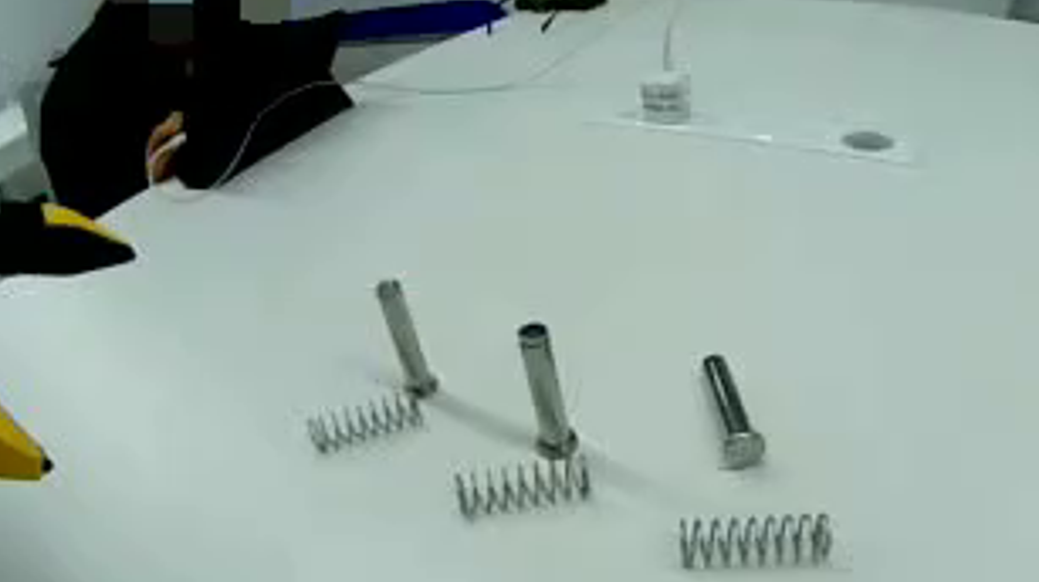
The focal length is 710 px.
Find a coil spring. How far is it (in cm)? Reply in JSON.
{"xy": [509, 488], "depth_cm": 26.7}
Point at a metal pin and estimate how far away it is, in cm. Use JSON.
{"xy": [390, 289], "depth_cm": 30.1}
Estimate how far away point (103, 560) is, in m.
0.25
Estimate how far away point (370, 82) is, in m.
0.90
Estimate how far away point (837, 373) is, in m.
0.30
